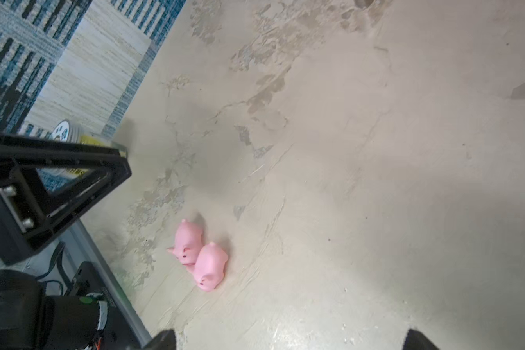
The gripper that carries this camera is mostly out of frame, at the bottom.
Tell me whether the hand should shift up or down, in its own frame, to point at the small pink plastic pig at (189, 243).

Down.

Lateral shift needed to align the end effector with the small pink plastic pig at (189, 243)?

Left: 11.0 cm.

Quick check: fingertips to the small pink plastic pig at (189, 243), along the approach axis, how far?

18.3 cm.

